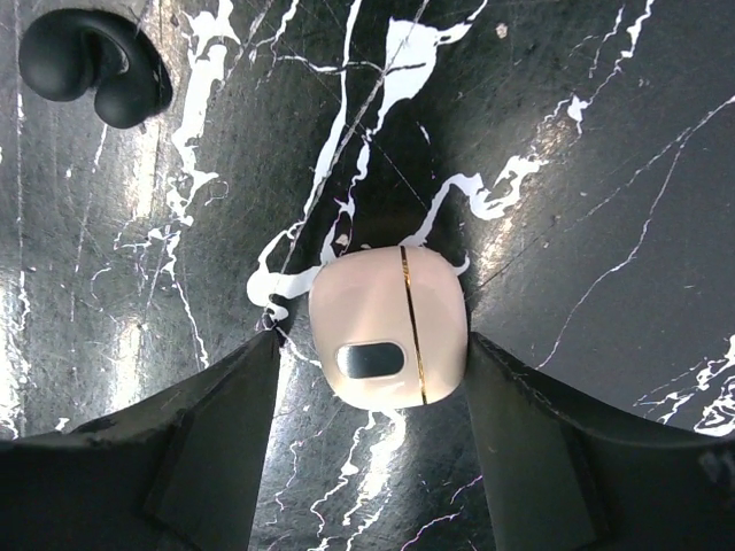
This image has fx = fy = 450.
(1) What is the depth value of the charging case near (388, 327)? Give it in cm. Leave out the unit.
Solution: 12.1
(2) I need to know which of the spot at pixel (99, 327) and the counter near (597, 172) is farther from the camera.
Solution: spot at pixel (99, 327)
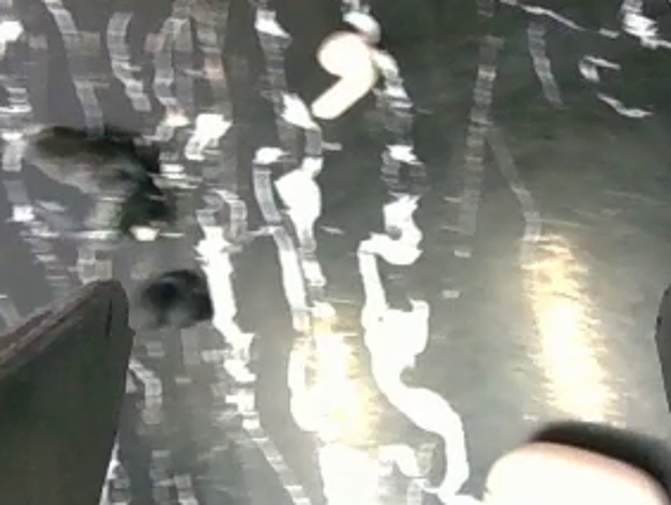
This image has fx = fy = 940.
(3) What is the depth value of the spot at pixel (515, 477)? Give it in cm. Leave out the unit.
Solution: 28.0
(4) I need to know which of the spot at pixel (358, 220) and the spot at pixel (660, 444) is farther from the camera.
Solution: spot at pixel (358, 220)
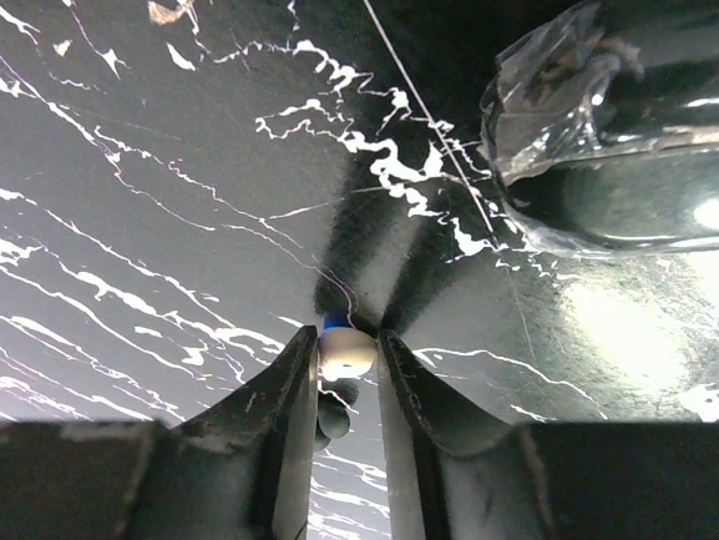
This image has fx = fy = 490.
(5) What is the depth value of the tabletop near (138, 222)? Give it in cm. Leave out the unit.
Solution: 13.7
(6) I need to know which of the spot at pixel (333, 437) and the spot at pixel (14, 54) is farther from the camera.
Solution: spot at pixel (333, 437)
